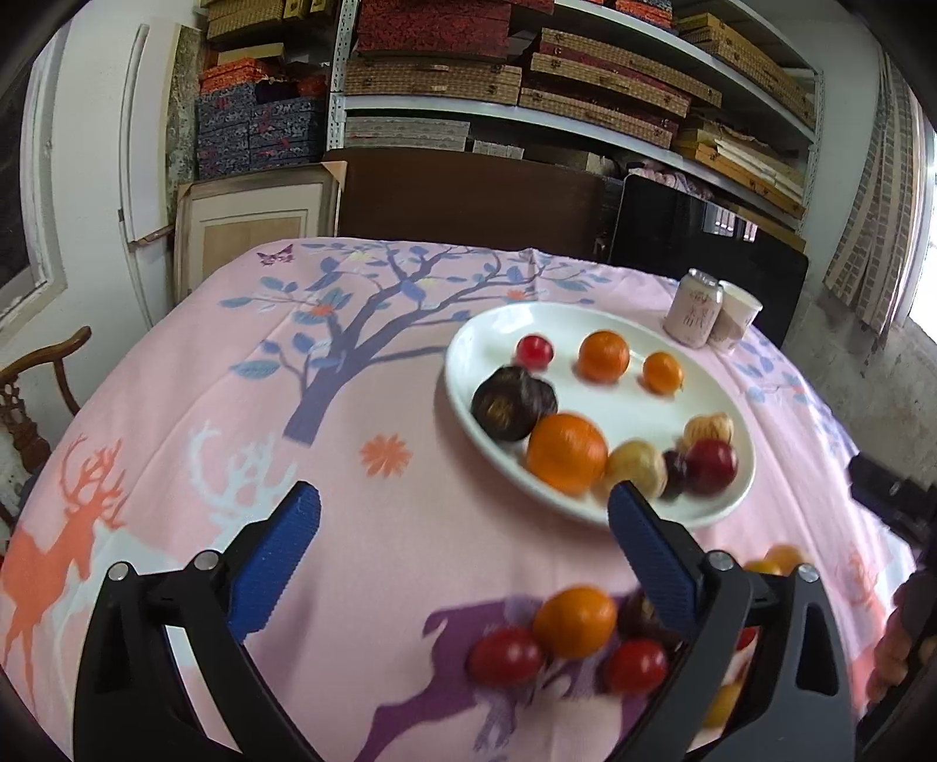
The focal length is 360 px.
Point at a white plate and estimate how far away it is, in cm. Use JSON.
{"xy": [469, 352], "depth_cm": 27.2}
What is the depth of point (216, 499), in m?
0.167
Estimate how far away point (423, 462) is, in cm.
21.8
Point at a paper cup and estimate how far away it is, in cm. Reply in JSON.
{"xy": [737, 314], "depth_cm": 36.6}
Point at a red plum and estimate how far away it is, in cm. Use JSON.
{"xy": [710, 466], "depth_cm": 19.1}
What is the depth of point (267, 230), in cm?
95.6
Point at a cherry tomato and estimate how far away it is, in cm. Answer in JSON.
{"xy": [534, 350], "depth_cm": 28.1}
